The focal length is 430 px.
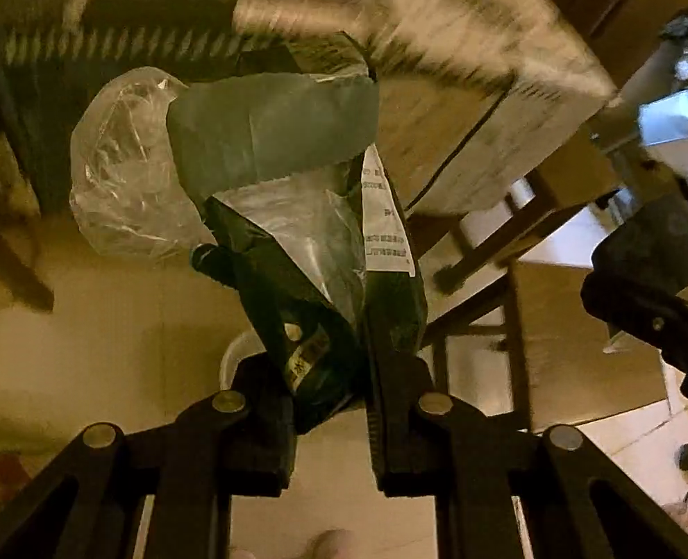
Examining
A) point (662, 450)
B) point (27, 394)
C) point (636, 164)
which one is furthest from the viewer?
point (636, 164)

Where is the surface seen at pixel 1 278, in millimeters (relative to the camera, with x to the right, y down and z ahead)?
(-544, 23, 523)

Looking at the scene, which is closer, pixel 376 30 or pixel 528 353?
pixel 376 30

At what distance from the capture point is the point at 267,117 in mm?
94

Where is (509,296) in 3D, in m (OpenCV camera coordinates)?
(0.231, 0.028, 0.571)

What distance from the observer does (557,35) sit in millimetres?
327

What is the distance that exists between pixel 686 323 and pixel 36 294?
83.7 cm

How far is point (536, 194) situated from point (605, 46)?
121.8 cm

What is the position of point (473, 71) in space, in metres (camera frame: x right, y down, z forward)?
(0.094, -0.145, 0.267)

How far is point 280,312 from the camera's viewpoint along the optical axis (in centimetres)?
9.2

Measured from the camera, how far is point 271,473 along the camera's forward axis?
7.0 centimetres

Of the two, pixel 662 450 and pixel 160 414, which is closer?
pixel 160 414

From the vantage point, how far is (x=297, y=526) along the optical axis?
2.386 ft

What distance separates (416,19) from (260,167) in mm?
238

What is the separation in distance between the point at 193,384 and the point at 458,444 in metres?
0.769

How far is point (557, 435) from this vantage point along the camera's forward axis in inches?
2.83

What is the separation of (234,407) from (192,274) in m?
0.803

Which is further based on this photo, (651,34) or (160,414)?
(651,34)

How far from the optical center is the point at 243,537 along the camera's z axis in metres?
0.688

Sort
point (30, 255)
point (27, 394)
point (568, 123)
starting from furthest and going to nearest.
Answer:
point (30, 255)
point (27, 394)
point (568, 123)

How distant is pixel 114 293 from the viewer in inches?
29.86

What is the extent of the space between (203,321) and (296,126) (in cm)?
76.4

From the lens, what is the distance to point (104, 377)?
699mm
